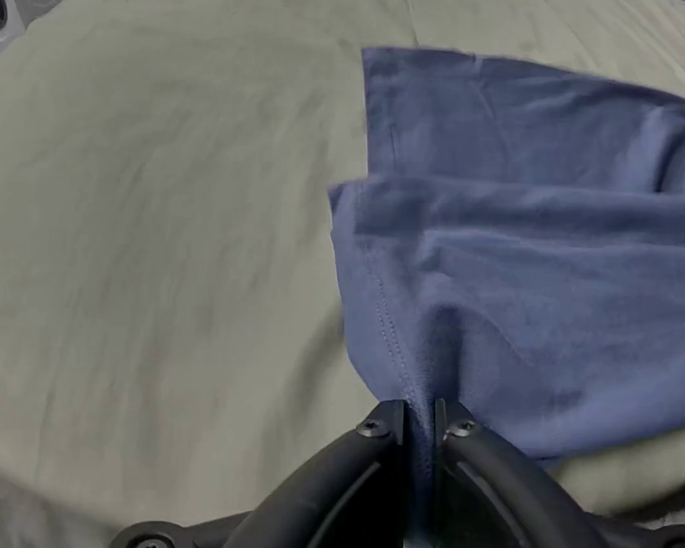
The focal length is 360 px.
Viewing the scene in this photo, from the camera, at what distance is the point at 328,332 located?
0.544ft

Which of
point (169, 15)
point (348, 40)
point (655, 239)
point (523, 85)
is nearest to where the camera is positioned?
point (655, 239)

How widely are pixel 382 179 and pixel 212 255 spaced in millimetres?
100

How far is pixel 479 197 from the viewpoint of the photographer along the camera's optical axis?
7.02 inches

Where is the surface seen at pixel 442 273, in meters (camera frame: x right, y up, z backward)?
(0.045, 0.000, -0.160)

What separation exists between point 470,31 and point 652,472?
403 mm

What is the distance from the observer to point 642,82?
0.890 ft

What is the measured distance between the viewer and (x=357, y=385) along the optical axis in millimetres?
153

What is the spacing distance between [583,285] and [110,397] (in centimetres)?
24.1

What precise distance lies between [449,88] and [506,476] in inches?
10.13

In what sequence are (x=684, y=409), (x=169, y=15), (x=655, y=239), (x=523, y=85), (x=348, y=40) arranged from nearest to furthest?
(x=684, y=409)
(x=655, y=239)
(x=523, y=85)
(x=348, y=40)
(x=169, y=15)

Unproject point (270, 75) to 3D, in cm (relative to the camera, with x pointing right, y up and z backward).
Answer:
(-6.5, 15.9, -26.9)

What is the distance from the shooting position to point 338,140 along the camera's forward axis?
0.739 ft

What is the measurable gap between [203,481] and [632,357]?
0.202m

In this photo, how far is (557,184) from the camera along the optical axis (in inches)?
7.74

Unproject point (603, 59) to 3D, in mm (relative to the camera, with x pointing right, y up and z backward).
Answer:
(285, 244, -289)

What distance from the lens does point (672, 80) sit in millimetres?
281

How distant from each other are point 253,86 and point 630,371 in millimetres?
312

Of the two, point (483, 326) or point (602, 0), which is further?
point (602, 0)

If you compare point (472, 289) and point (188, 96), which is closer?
point (472, 289)

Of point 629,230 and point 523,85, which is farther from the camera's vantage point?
point 523,85

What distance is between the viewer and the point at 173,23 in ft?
1.156

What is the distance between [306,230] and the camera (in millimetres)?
193
